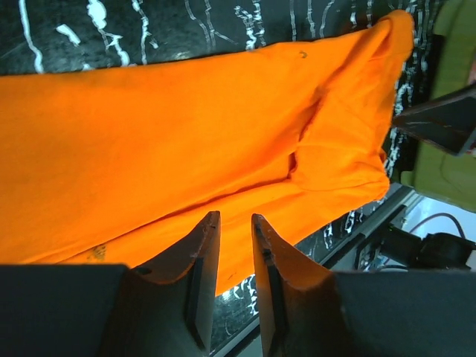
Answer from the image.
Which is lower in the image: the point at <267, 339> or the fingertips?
The point at <267, 339> is lower in the image.
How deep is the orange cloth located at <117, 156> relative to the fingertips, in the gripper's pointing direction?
The orange cloth located at <117, 156> is 0.045 metres ahead.
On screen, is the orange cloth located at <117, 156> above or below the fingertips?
In the 2D image, the orange cloth located at <117, 156> is above the fingertips.
